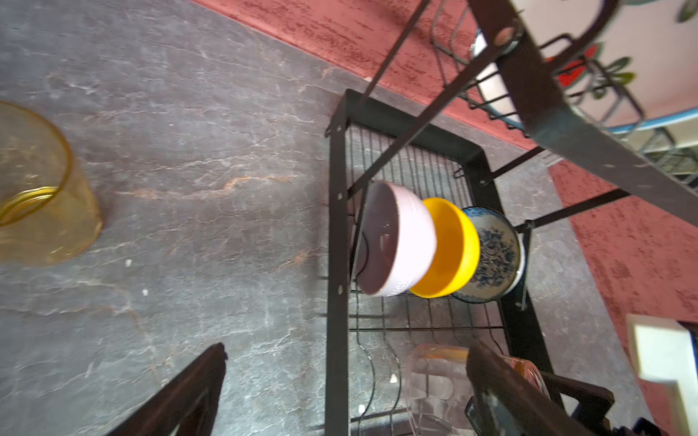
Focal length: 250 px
If a tool sits on the right side of the amber tumbler in the camera's view and pushes it sideways, will the amber tumbler move away from the gripper?
yes
Suppose you stand behind the camera facing the same way. Which shoulder, right or left, is the amber tumbler farther from?
right
